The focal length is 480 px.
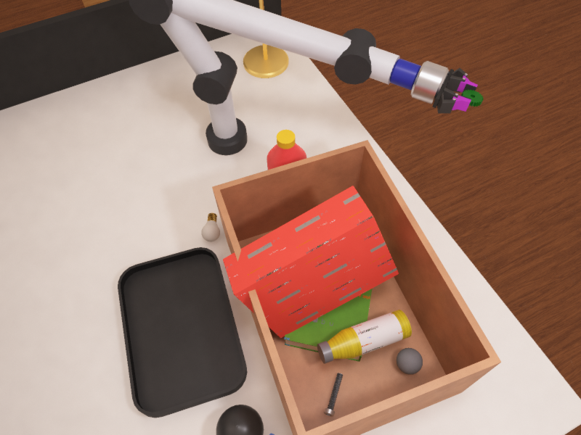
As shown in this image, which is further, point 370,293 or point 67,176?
point 67,176

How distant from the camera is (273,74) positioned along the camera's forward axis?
1.09m

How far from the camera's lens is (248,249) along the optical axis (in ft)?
2.17

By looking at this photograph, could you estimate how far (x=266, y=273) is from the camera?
2.057 ft

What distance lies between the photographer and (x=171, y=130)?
101.8 cm

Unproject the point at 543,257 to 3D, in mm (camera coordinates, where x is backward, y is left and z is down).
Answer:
(-1764, -936, 149)

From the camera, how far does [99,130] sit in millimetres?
1022

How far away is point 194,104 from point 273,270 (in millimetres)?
570

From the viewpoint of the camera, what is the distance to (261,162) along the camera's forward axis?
38.01 inches

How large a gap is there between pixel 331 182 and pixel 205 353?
0.35 metres

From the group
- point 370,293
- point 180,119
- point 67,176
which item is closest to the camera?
point 370,293

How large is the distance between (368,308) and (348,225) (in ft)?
0.67

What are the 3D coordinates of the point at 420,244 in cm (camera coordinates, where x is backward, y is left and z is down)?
(-67.6, -18.4, 3.9)

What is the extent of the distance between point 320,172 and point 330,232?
180 millimetres

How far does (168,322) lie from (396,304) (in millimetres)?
379

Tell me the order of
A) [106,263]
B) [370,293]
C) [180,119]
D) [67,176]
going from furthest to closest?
[180,119] → [67,176] → [106,263] → [370,293]

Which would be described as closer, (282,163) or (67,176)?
(282,163)

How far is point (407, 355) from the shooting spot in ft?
2.34

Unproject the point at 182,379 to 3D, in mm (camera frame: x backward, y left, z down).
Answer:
(-738, 167, 251)

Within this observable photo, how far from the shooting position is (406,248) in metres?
0.73

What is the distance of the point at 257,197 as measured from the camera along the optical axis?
30.48 inches

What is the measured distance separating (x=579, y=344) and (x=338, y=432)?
1.37m
